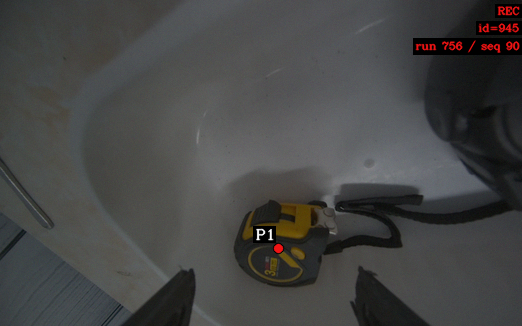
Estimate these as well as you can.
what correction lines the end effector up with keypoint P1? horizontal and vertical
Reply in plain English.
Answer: 7 mm to the right and 0 mm up to line up with keypoint P1.
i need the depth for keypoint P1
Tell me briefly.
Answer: About 110 mm from the camera.
